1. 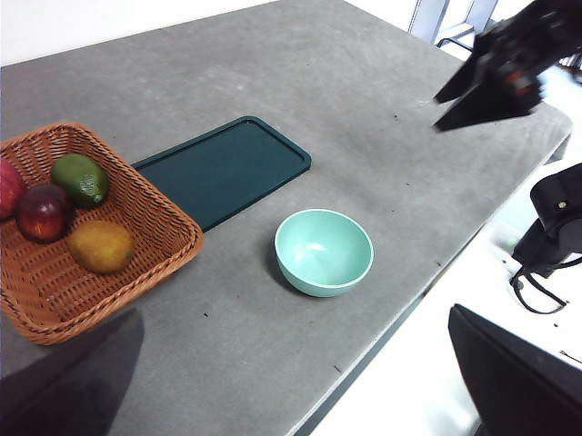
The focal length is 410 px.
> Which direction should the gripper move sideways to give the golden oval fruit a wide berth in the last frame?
right
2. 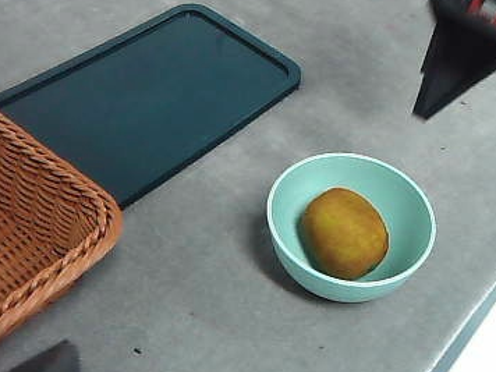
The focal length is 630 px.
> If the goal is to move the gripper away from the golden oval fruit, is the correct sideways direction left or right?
left
